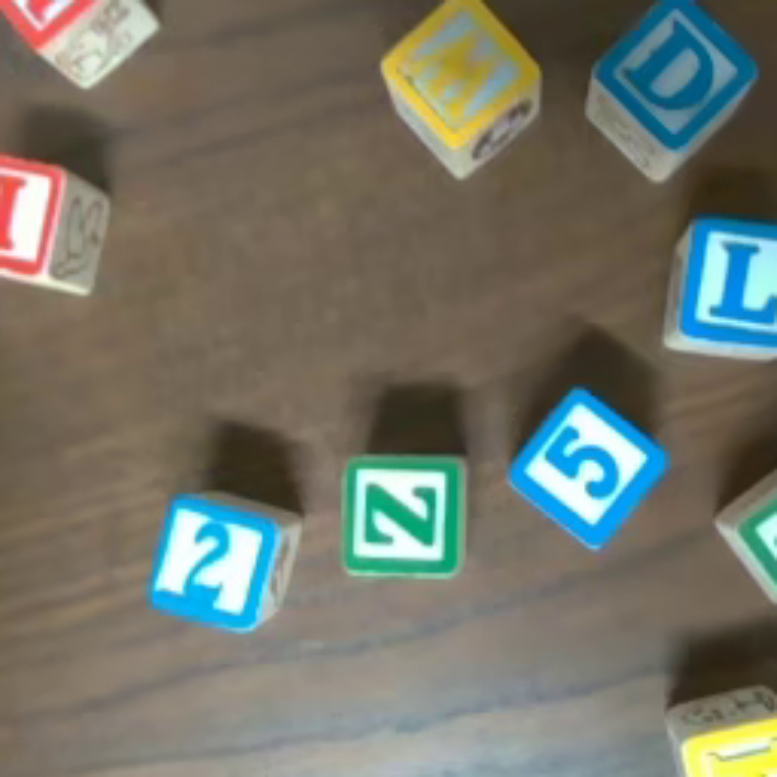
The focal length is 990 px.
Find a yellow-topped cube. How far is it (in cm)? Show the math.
Location: (461, 71)
Edges: (412, 130), (514, 38)
Size in pixels = sqrt((514 - 412)^2 + (130 - 38)^2) = 137 px
Physical size ≈ 3.4 cm
Depth = focal length * physical size / size in pixels = 990 * 3.4 / 137 = 24.6 cm
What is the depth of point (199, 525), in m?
0.258
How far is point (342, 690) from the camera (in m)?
0.287
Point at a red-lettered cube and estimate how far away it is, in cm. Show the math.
Location: (28, 211)
Edges: (15, 280), (39, 163)
Size in pixels = sqrt((39 - 15)^2 + (280 - 163)^2) = 119 px
Physical size ≈ 3.1 cm
Depth = focal length * physical size / size in pixels = 990 * 3.1 / 119 = 25.8 cm
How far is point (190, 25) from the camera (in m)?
0.286
